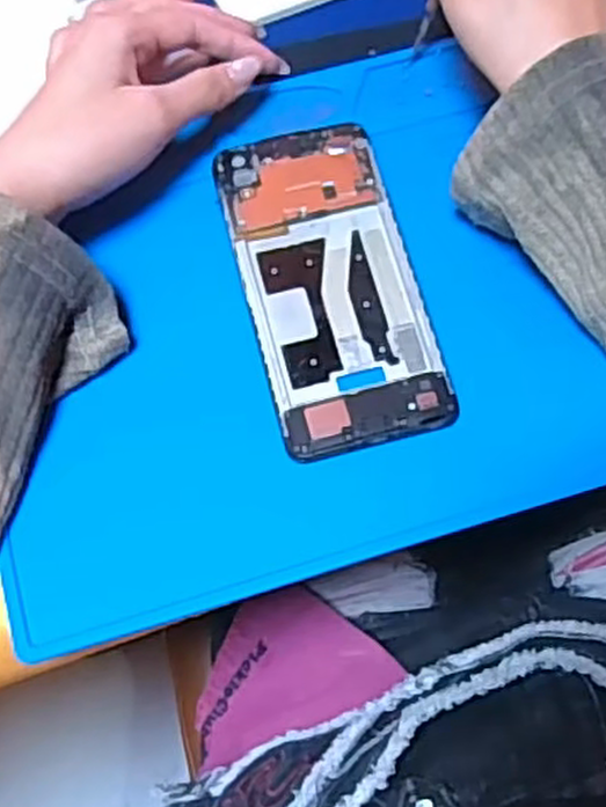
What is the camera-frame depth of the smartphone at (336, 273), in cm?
37.7
